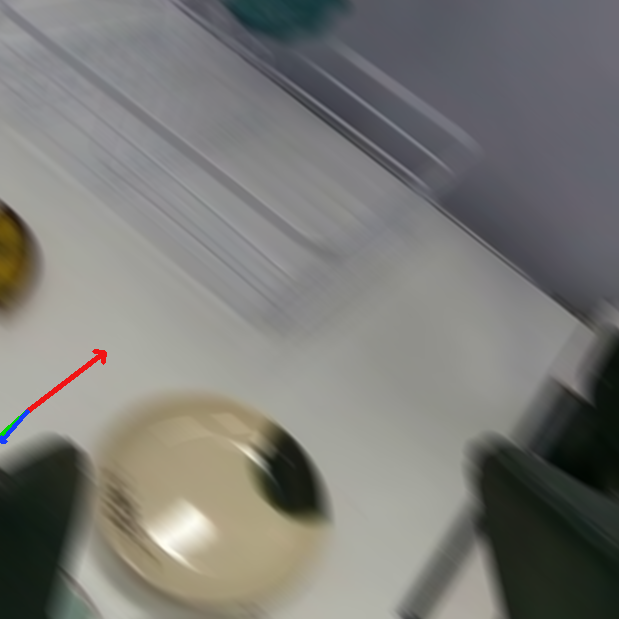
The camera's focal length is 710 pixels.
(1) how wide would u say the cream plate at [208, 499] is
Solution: 5.9in
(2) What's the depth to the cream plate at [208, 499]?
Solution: The camera is 18.2in from the cream plate at [208, 499].
